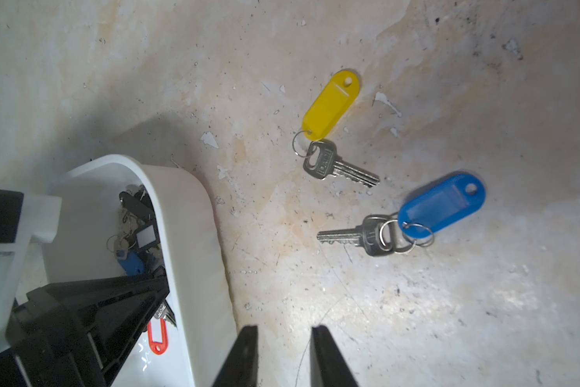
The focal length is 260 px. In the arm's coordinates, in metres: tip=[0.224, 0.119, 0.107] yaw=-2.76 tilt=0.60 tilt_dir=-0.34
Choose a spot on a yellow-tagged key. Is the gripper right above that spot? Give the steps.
Yellow-tagged key: at (339, 94)
Where the gripper would land: (340, 259)
Gap right in the picture ≈ -0.002 m
Gap up in the picture ≈ 0.104 m
Picture right, in the arm's axes = (cos(yaw), sin(yaw)) = (cos(-2.76), sin(-2.76)) = (-0.928, -0.372)
Picture up, in the arm's axes = (-sin(yaw), cos(yaw)) = (0.372, -0.928)
Move = gap right · picture right + gap up · picture up = -0.002 · (-0.928, -0.372) + 0.104 · (0.372, -0.928) = (0.041, -0.096) m
New position = tip + move = (0.224, 0.119) + (0.041, -0.096) = (0.265, 0.023) m
Length of the move = √(0.041² + (-0.096)²) = 0.104 m
Lined up (within 0.02 m)? 0.104 ≥ 0.02, so no
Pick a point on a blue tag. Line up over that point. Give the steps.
Blue tag: at (445, 203)
Where the gripper would land: (340, 259)
Gap right in the picture ≈ 0.059 m
Gap up in the picture ≈ 0.041 m
Picture right, in the arm's axes = (cos(yaw), sin(yaw)) = (cos(-2.76), sin(-2.76)) = (-0.928, -0.372)
Picture up, in the arm's axes = (-sin(yaw), cos(yaw)) = (0.372, -0.928)
Move = gap right · picture right + gap up · picture up = 0.059 · (-0.928, -0.372) + 0.041 · (0.372, -0.928) = (-0.040, -0.060) m
New position = tip + move = (0.224, 0.119) + (-0.040, -0.060) = (0.184, 0.059) m
Length of the move = √((-0.040)² + (-0.060)²) = 0.072 m
Lined up already (within 0.02 m)? 0.072 ≥ 0.02, so no
